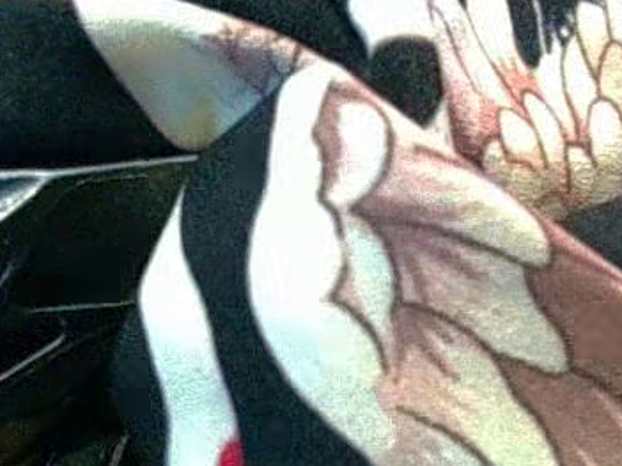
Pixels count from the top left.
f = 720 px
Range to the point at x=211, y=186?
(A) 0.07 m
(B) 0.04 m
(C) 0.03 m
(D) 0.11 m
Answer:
A
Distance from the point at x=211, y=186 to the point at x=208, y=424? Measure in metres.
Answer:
0.02 m
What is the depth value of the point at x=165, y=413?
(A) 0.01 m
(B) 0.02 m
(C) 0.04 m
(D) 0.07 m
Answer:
D
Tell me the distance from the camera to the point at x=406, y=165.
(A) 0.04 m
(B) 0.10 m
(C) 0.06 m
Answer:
C
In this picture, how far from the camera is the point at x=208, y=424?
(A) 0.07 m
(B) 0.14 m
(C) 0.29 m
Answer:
A
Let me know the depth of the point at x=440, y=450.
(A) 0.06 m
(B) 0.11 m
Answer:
A
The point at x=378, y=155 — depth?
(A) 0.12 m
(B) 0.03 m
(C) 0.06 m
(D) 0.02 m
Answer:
C
